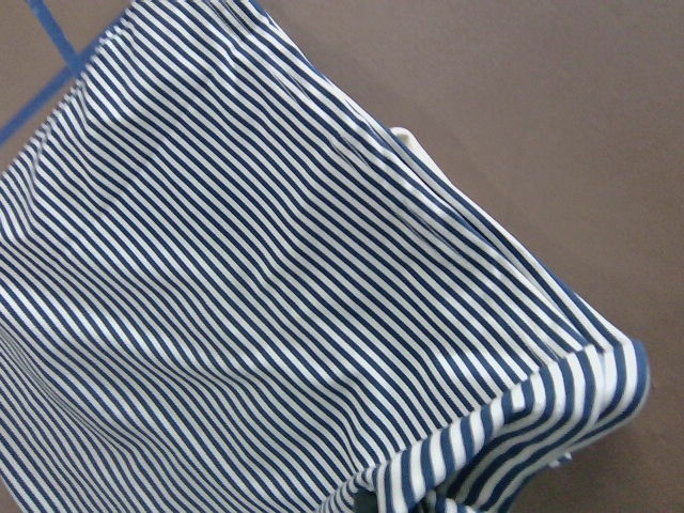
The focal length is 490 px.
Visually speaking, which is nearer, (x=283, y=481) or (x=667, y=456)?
(x=667, y=456)

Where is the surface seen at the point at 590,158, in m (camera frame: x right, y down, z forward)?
(0.122, -0.047, 0.243)

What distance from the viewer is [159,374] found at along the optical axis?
0.949ft

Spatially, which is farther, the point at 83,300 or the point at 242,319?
the point at 83,300

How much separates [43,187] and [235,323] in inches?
5.87

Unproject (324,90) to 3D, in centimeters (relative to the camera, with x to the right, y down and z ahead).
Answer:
(-1.0, -8.8, 26.3)

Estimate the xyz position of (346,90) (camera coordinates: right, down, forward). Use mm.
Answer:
(2, -89, 268)

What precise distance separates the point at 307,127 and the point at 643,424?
0.730 feet

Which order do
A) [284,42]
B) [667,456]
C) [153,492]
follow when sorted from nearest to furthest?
[667,456] → [284,42] → [153,492]

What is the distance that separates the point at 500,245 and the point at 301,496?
0.17 m

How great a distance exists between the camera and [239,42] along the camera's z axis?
0.907 feet

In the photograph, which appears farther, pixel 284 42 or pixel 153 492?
pixel 153 492

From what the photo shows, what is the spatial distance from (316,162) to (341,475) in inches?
6.57

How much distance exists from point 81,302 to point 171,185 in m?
0.09

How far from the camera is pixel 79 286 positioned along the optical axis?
30.4 cm

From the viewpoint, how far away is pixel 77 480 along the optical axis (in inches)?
12.14

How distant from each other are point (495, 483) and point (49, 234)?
0.932 feet

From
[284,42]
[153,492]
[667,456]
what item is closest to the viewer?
[667,456]

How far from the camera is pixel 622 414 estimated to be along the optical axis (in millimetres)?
204

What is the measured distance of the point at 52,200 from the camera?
0.30m

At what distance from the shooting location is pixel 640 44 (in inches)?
9.42

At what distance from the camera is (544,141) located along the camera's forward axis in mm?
248

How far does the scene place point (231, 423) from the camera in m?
0.28
